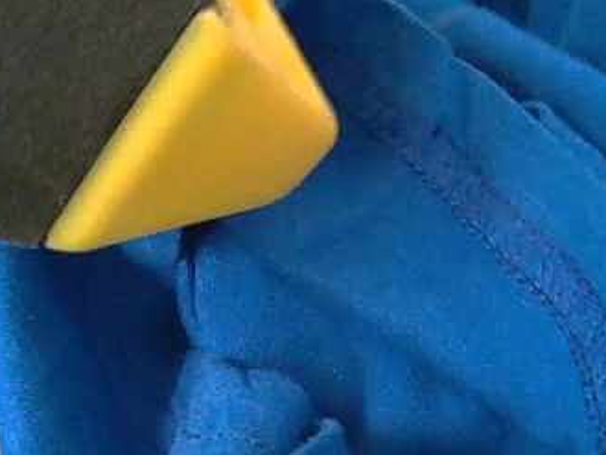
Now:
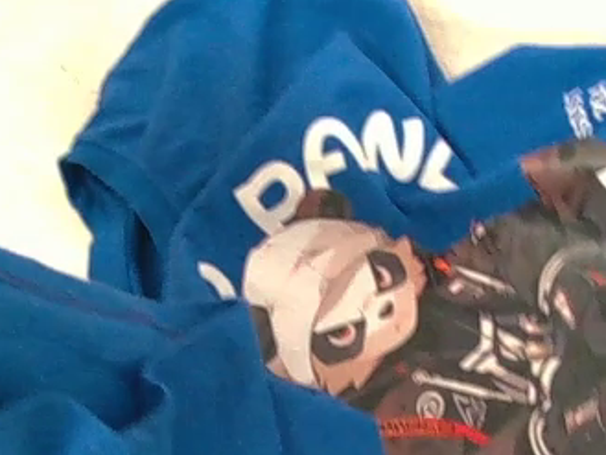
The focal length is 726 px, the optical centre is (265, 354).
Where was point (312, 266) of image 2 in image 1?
out of view
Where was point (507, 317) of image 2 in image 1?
out of view
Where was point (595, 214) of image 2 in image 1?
out of view
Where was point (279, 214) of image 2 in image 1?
out of view
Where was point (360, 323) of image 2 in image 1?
out of view
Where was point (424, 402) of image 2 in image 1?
out of view
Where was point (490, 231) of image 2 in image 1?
out of view
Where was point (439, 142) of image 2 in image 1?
out of view
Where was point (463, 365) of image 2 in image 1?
out of view
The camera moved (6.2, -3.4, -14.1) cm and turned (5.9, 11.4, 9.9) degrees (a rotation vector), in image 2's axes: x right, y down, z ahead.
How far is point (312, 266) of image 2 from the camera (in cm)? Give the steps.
In image 1: out of view, so can't triangulate
Estimated depth ≈ 31.1 cm
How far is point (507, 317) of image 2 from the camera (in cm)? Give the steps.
In image 1: out of view, so can't triangulate
Estimated depth ≈ 28.2 cm
